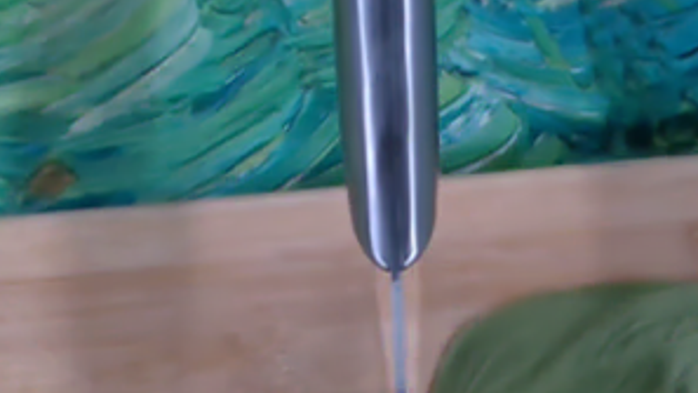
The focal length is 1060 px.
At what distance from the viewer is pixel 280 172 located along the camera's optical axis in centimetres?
24.3

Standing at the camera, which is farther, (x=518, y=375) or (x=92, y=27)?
(x=92, y=27)

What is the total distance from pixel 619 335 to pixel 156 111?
13.9cm

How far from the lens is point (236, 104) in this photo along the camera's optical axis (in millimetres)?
245

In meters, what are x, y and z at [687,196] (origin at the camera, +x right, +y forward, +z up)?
(0.085, 0.226, 0.000)

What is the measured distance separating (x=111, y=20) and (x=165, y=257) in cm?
7.3

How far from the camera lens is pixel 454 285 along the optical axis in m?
0.230

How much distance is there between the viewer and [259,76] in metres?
0.246

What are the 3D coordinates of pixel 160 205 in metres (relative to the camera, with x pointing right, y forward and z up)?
(-0.053, 0.232, -0.002)

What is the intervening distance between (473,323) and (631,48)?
3.45 inches

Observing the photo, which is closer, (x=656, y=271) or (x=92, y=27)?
(x=656, y=271)

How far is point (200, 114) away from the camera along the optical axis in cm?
24.6

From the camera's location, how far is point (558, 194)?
0.229m

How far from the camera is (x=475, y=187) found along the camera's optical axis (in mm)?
231

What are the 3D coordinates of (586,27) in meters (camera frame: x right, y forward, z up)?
(0.064, 0.240, 0.048)

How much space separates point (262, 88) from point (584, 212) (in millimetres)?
95

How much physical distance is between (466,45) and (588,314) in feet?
0.263

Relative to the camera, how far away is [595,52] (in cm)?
24.0

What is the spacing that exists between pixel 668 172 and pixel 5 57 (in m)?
0.188

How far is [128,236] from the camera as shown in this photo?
232 millimetres
